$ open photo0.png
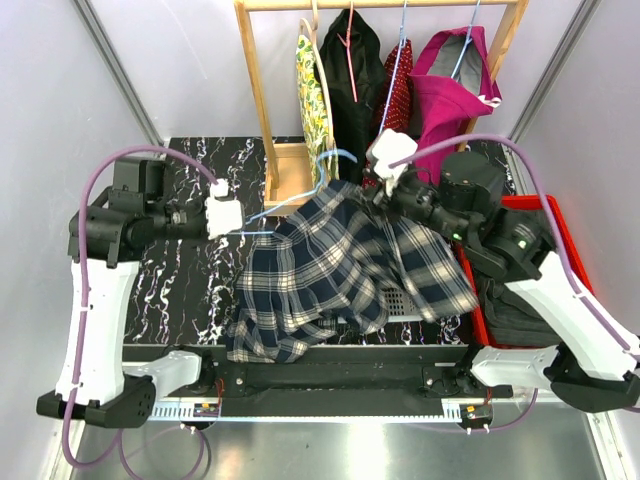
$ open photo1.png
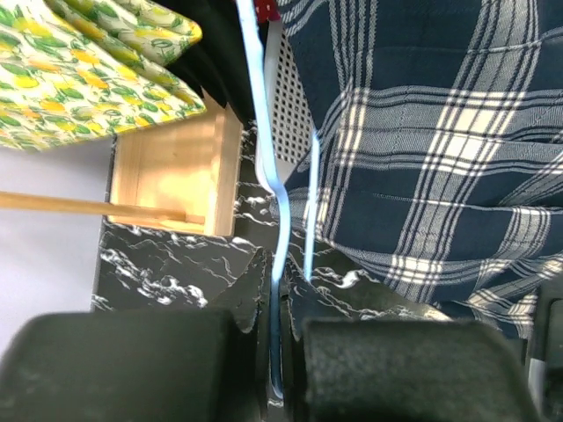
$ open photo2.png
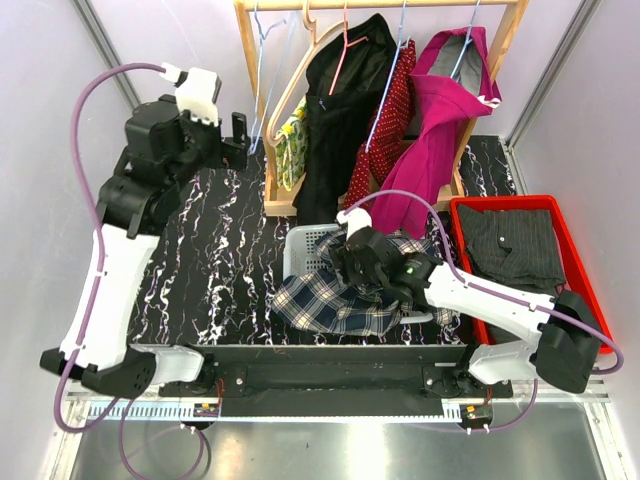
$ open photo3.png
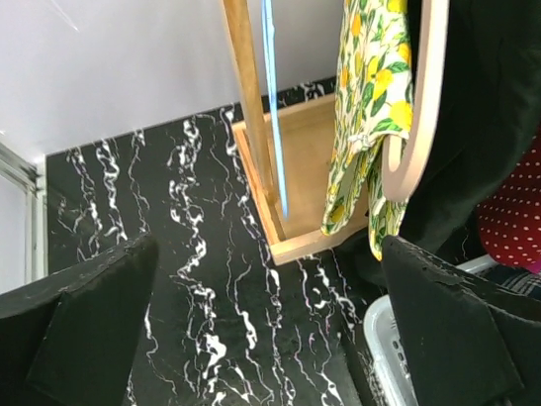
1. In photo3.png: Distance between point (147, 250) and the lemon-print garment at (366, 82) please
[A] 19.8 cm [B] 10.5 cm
[A]
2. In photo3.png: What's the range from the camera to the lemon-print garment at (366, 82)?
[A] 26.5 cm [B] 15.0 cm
[A]
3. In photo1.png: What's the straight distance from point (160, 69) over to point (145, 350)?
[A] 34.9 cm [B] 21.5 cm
[A]
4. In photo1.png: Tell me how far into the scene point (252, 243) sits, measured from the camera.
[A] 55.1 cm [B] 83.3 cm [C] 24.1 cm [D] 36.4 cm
[A]
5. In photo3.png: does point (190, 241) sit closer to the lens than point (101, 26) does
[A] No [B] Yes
[A]
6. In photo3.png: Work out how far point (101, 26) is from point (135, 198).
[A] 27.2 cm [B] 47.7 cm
[A]
